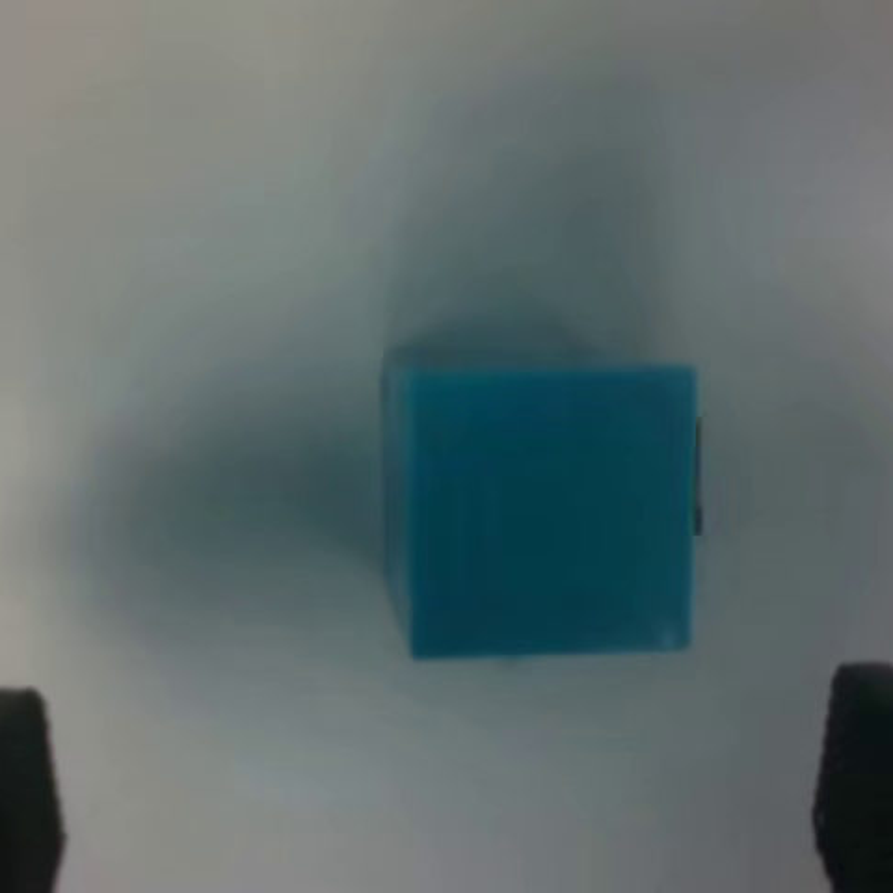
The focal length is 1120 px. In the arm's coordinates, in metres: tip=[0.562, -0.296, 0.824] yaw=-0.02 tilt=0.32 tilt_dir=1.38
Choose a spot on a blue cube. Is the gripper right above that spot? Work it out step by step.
Blue cube: at (542, 505)
Spot straight below the gripper: (398, 654)
Offset right in the picture ≈ 0.019 m
Offset up in the picture ≈ 0.021 m
Picture right, in the arm's axes = (cos(yaw), sin(yaw)) = (cos(-0.02), sin(-0.02)) = (1.000, -0.020)
Picture up, in the arm's axes = (-sin(yaw), cos(yaw)) = (0.020, 1.000)
Move = offset right × picture right + offset up × picture up = 0.019 × (1.000, -0.020) + 0.021 × (0.020, 1.000) = (0.019, 0.021) m
Goal = tip + move = (0.562, -0.296) + (0.019, 0.021) = (0.581, -0.275) m
Length of the move = √(0.019² + 0.021²) = 0.028 m
Lined up (within 0.02 m)? 0.028 ≥ 0.02, so no
